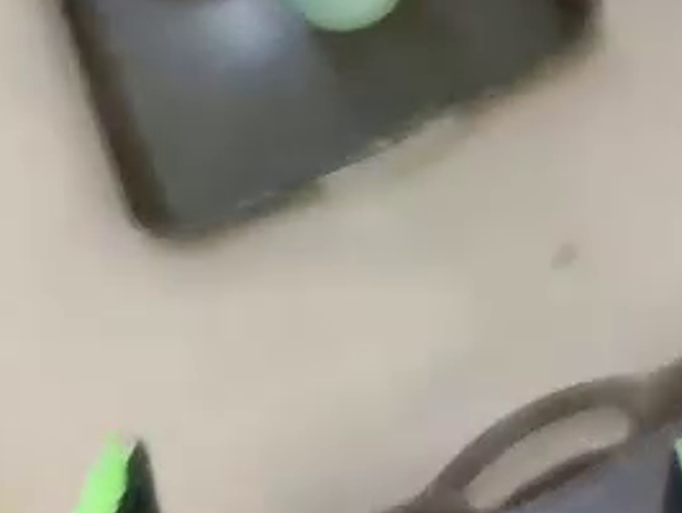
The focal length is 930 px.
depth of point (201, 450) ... 45.2 centimetres
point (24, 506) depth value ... 45.9 centimetres
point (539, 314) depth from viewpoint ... 44.1 centimetres
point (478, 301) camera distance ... 45.2 centimetres
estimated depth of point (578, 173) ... 46.6 centimetres
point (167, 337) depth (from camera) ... 48.2 centimetres
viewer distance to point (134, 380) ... 47.6 centimetres
